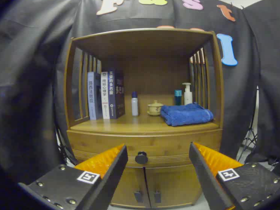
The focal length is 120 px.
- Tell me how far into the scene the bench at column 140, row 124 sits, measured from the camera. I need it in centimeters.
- About 47.5 centimeters.
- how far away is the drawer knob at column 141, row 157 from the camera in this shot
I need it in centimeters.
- About 34.4 centimeters.
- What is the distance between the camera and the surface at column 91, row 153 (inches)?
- About 15.5 inches.
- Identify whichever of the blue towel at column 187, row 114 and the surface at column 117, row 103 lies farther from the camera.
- The surface at column 117, row 103.
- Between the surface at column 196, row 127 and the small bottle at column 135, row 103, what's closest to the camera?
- The surface at column 196, row 127.
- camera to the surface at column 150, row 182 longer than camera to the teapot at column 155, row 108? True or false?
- False.
